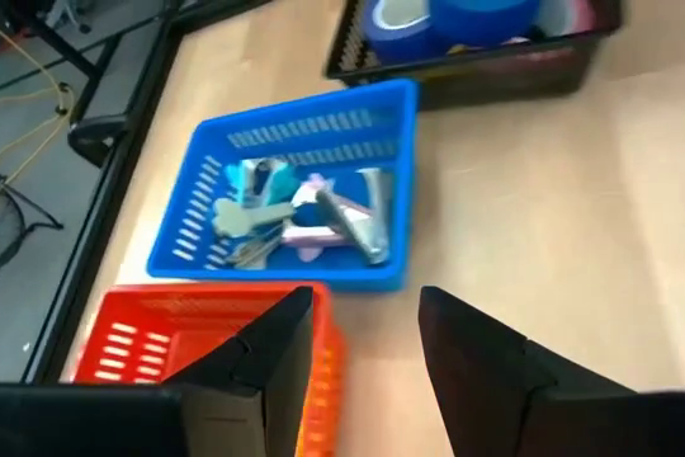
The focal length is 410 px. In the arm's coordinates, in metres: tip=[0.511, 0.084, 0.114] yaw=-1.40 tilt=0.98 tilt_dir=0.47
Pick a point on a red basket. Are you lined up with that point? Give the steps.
Red basket: at (164, 324)
Going straight down, the gripper lands at: (444, 388)
Offset right in the picture ≈ -0.169 m
Offset up in the picture ≈ 0.050 m
Picture right, in the arm's axes = (cos(yaw), sin(yaw)) = (cos(-1.40), sin(-1.40)) = (0.170, -0.985)
Picture up, in the arm's axes = (-sin(yaw), cos(yaw)) = (0.985, 0.170)
Move = offset right × picture right + offset up × picture up = -0.169 × (0.170, -0.985) + 0.050 × (0.985, 0.170) = (0.021, 0.175) m
Target = tip + move = (0.511, 0.084) + (0.021, 0.175) = (0.532, 0.259) m
Distance to move = √(0.021² + 0.175²) = 0.176 m
Lined up (within 0.02 m)? 0.176 ≥ 0.02, so no
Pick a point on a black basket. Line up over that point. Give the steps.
Black basket: at (539, 69)
Going straight down, the gripper lands at: (444, 388)
Offset right in the picture ≈ 0.082 m
Offset up in the picture ≈ 0.151 m
Picture right, in the arm's axes = (cos(yaw), sin(yaw)) = (cos(-1.40), sin(-1.40)) = (0.170, -0.985)
Picture up, in the arm's axes = (-sin(yaw), cos(yaw)) = (0.985, 0.170)
Move = offset right × picture right + offset up × picture up = 0.082 × (0.170, -0.985) + 0.151 × (0.985, 0.170) = (0.163, -0.055) m
Target = tip + move = (0.511, 0.084) + (0.163, -0.055) = (0.674, 0.029) m
Distance to move = √(0.163² + (-0.055)²) = 0.172 m
Lined up before moving (within 0.02 m)? 0.172 ≥ 0.02, so no
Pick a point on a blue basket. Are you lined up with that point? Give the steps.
Blue basket: at (339, 132)
Going straight down, the gripper lands at: (444, 388)
Offset right in the picture ≈ -0.035 m
Offset up in the picture ≈ 0.147 m
Picture right, in the arm's axes = (cos(yaw), sin(yaw)) = (cos(-1.40), sin(-1.40)) = (0.170, -0.985)
Picture up, in the arm's axes = (-sin(yaw), cos(yaw)) = (0.985, 0.170)
Move = offset right × picture right + offset up × picture up = -0.035 × (0.170, -0.985) + 0.147 × (0.985, 0.170) = (0.139, 0.059) m
Target = tip + move = (0.511, 0.084) + (0.139, 0.059) = (0.650, 0.143) m
Distance to move = √(0.139² + 0.059²) = 0.151 m
Lined up (within 0.02 m)? 0.151 ≥ 0.02, so no
